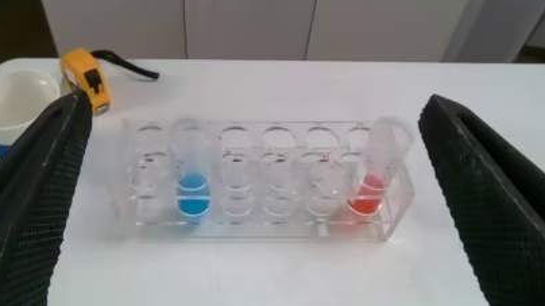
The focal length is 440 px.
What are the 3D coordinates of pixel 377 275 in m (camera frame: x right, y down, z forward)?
(0.084, 0.100, 0.379)

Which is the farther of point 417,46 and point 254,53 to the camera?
point 254,53

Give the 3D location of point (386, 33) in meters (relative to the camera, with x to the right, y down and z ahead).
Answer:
(0.306, -0.328, 1.215)

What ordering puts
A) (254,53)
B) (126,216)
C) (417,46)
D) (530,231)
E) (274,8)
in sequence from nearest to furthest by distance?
(530,231) < (126,216) < (417,46) < (274,8) < (254,53)

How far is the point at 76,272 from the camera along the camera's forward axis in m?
0.349

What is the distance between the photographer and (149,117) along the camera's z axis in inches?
18.35

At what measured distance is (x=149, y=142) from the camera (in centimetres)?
36.1

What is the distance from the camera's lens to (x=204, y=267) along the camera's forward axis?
0.366 metres

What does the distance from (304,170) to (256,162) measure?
0.039m

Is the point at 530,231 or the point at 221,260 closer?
the point at 530,231

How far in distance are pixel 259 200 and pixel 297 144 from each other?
0.059 m

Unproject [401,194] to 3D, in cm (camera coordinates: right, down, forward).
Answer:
(10.0, 3.2, 36.3)

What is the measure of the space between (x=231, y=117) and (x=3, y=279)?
0.415 meters

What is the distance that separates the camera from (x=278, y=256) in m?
0.380

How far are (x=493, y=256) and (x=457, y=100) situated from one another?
1.535 feet

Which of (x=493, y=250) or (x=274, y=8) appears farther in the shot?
(x=274, y=8)

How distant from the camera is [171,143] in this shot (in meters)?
0.362

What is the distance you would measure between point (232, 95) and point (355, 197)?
20.3 cm

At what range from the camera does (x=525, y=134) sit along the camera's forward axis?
1.642ft

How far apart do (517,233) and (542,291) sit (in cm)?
1.1

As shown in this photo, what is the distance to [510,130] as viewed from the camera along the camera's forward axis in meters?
0.503

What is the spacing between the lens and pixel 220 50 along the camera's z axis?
1.401 metres

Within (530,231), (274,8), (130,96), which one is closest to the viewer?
(530,231)
